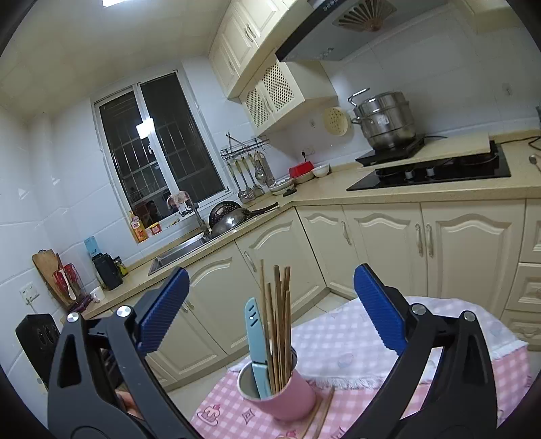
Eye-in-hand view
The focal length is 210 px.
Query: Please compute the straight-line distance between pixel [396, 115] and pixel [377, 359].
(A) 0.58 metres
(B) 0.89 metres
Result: B
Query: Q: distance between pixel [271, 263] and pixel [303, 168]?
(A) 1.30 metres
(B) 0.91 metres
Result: B
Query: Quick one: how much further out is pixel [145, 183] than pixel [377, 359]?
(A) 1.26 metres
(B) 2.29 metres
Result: A
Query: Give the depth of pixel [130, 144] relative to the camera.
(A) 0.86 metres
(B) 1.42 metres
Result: B
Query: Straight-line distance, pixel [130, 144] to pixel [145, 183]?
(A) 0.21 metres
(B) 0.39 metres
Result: B
